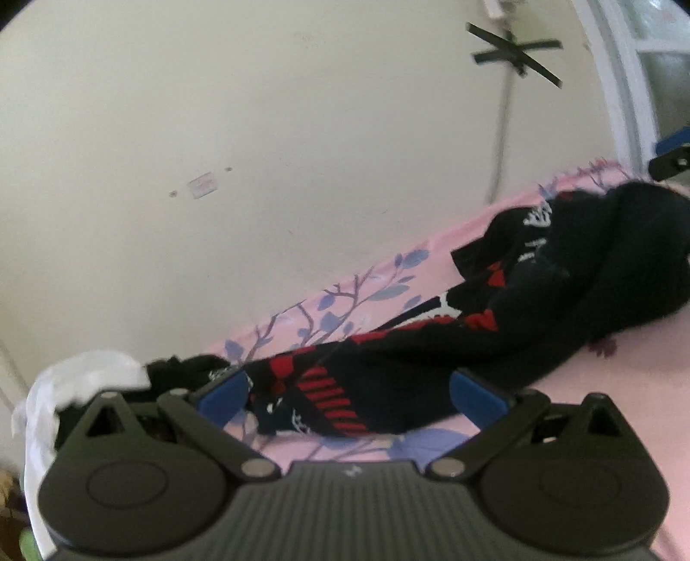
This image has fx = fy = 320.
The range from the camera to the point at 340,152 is 0.37 m.
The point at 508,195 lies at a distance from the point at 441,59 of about 0.24 m.
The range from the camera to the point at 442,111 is 0.38 m.
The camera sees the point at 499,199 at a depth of 0.45 m.
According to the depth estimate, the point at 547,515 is 0.04 m from the camera.
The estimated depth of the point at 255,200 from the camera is 0.37 m.
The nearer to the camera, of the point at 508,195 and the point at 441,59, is the point at 441,59.
